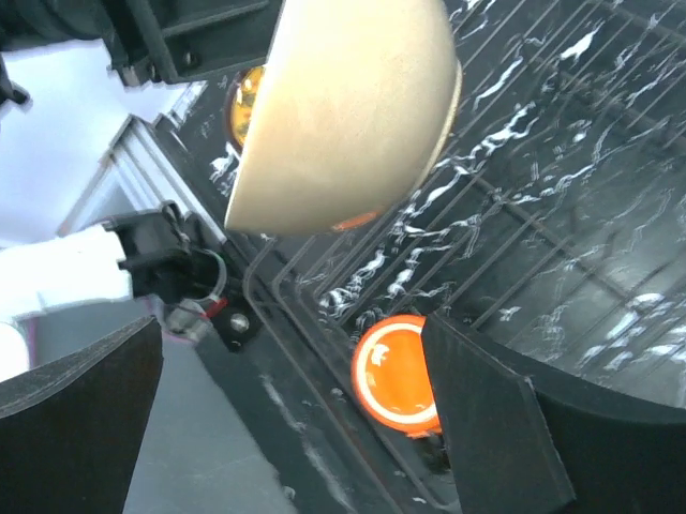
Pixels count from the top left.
The spot at pixel [105, 214] lies at a distance from the white-and-tan bowl @ [343, 107] of about 691mm.
The distance between the lens and the white-and-tan bowl @ [343, 107] is 123mm.
The estimated depth of the spot at pixel [311, 167] from the camera is 130mm.
